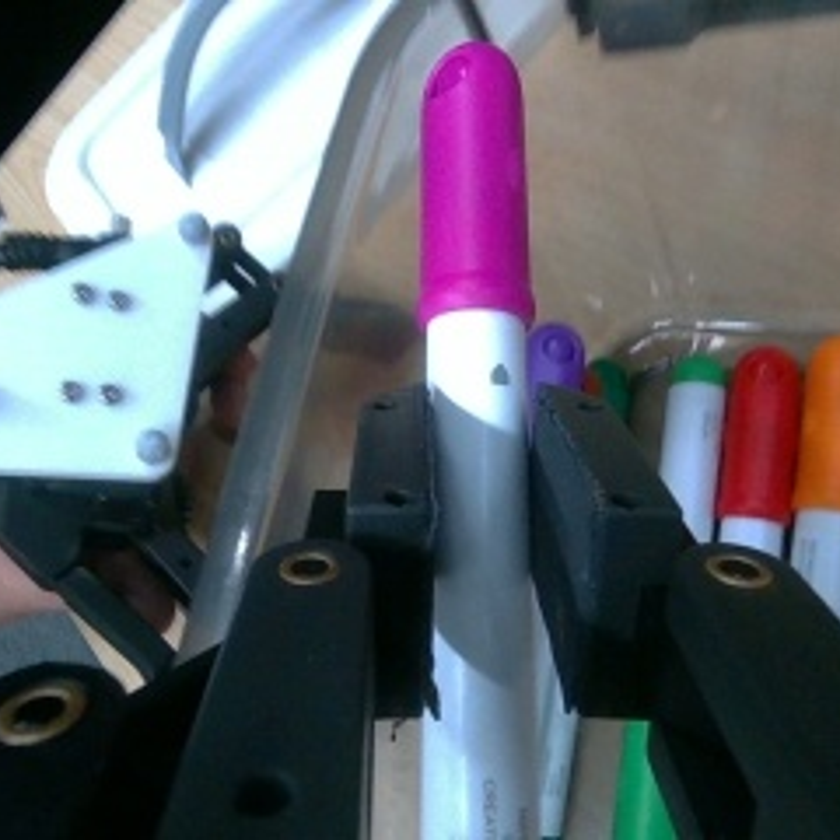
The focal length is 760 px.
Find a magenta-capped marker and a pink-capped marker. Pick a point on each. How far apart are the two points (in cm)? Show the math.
Magenta-capped marker: pixel (474, 201), depth ≈ 10.4 cm
Pink-capped marker: pixel (481, 743), depth ≈ 8.8 cm
Offset in the image plane ≈ 6.7 cm
Depth offset = 10.4 - 8.8 = 1.6 cm
Straight-line distance = √(offset in the image plane² + depth offset²) = √(6.7² + 1.6²) = 6.9 cm
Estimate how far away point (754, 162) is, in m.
0.24
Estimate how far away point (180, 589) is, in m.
0.20
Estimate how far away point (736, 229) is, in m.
0.23
